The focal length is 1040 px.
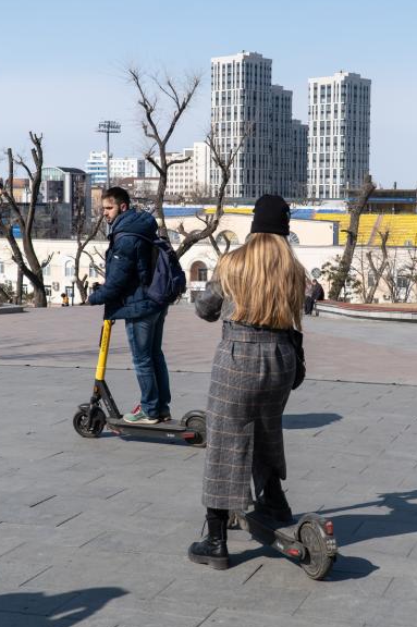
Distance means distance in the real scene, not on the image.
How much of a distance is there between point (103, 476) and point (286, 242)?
7.68ft

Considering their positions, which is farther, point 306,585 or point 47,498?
point 47,498

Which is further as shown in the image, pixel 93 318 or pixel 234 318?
pixel 93 318

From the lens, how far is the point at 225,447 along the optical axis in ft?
14.1

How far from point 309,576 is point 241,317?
109 cm

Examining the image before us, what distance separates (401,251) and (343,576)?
190 feet

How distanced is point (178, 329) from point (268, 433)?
39.3 feet

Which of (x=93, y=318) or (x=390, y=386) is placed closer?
(x=390, y=386)

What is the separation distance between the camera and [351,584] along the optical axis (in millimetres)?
4196

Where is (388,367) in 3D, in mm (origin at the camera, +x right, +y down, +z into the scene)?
(1965, 589, 11345)

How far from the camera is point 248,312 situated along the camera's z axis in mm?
4222

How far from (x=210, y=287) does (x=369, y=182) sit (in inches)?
1076

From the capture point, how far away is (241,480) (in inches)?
170

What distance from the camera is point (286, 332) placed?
4.35 meters

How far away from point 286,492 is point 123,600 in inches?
73.9

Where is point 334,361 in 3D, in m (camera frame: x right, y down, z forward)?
(1.44, 0.55, 11.86)

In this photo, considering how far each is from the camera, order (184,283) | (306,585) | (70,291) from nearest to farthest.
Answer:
(306,585) < (184,283) < (70,291)

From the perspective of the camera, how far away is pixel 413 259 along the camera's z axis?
41.1 m

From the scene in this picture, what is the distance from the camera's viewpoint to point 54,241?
77091mm

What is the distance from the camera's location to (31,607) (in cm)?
386

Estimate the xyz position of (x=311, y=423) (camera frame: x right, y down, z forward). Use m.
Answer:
(0.78, 0.83, 7.79)

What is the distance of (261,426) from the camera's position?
14.3ft

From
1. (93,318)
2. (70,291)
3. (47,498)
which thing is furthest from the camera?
(70,291)
